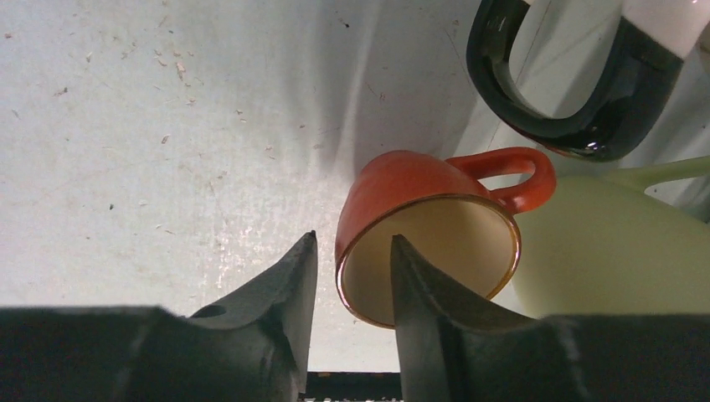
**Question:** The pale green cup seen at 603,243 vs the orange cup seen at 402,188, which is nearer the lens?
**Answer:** The orange cup is closer to the camera.

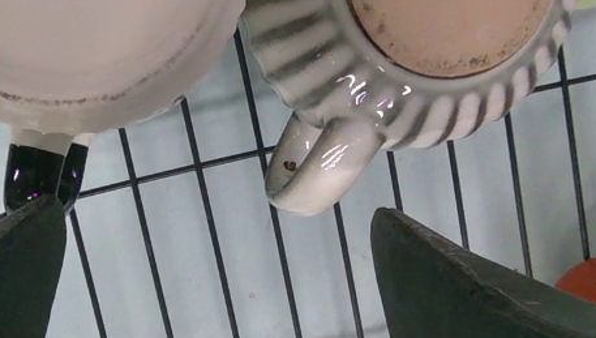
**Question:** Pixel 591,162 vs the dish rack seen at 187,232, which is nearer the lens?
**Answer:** The dish rack seen at 187,232 is closer to the camera.

